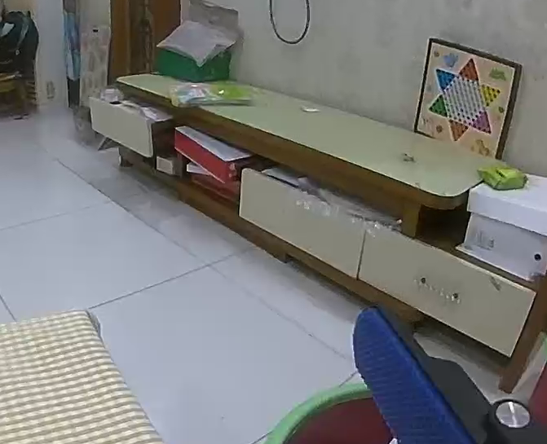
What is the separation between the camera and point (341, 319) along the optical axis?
131.3cm

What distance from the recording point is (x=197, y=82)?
6.005 ft

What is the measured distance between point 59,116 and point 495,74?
253.9cm

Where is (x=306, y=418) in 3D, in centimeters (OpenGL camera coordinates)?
(3.3, -15.6, -38.0)

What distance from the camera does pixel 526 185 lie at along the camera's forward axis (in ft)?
3.798

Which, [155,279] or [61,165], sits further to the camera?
[61,165]

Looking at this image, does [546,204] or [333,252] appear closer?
[546,204]

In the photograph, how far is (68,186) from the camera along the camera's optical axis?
76.13 inches

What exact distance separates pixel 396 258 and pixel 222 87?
0.950 metres

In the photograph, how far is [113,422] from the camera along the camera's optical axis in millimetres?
395

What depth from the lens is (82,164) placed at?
7.160ft

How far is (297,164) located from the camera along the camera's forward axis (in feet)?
4.540

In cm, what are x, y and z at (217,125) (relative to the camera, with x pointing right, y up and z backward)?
(-17.8, 30.9, -159.0)

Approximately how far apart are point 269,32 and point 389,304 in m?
1.127

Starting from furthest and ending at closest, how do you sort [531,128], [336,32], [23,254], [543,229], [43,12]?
[43,12]
[336,32]
[23,254]
[531,128]
[543,229]

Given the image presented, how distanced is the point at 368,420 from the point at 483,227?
80.0 centimetres

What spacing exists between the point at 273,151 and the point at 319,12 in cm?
58.4

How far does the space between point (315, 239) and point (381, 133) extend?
0.382 metres

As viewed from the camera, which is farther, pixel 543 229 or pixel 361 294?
pixel 361 294

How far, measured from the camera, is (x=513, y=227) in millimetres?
1049

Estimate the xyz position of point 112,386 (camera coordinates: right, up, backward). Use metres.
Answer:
(-0.143, -0.157, -0.434)

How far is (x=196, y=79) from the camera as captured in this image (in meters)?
1.945

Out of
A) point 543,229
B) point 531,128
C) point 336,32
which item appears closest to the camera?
point 543,229
